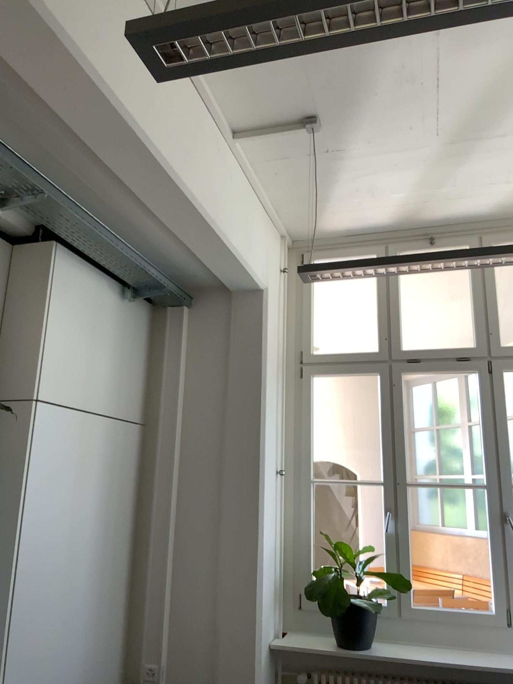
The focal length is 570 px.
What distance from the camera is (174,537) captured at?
346 centimetres

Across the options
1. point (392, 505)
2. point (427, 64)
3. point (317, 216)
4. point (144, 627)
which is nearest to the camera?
point (427, 64)

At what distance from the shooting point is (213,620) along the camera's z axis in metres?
3.25

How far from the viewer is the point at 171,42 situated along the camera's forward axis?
1.20 meters

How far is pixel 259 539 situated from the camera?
10.9 feet

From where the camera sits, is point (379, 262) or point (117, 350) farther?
point (117, 350)

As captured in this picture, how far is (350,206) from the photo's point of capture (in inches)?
147

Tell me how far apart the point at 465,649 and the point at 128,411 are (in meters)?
2.43

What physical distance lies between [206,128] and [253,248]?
967mm

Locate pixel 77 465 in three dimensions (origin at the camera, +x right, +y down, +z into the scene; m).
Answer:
(-0.93, 0.68, 3.00)

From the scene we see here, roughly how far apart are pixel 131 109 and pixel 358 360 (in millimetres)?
2411

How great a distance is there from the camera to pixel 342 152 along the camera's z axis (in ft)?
10.3

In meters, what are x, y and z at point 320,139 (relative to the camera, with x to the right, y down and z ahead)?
(0.34, -1.03, 3.01)

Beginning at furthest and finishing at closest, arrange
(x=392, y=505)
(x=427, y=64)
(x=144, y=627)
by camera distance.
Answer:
(x=392, y=505) → (x=144, y=627) → (x=427, y=64)

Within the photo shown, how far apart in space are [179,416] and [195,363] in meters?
0.36

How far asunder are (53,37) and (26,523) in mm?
2028

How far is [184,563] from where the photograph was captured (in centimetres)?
340

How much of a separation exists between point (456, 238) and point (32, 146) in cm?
287

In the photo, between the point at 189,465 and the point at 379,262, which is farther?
the point at 189,465

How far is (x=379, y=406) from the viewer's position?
3.85 m

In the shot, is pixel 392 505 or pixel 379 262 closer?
pixel 379 262

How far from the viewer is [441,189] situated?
3484 mm

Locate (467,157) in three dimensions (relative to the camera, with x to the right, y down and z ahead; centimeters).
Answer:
(117, -98, 315)
